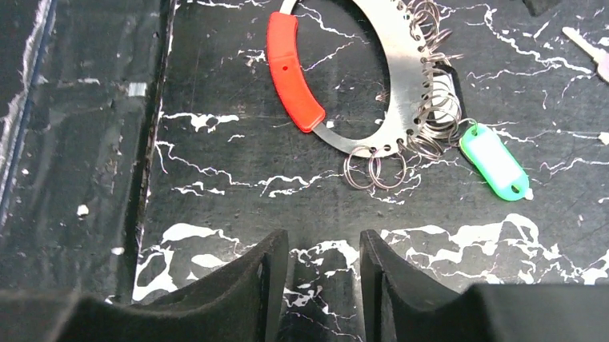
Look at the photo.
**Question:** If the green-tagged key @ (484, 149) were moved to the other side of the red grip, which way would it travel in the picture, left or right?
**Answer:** left

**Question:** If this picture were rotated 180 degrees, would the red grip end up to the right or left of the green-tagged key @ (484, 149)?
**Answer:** right

